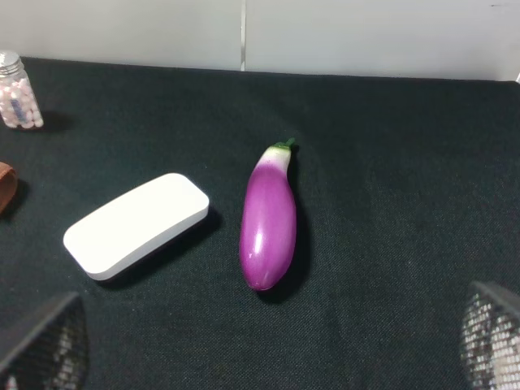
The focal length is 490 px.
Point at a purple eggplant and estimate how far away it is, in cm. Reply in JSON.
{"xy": [268, 235], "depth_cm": 42.9}
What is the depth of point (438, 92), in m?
0.655
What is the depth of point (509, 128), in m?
0.611
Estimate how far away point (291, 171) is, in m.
0.539
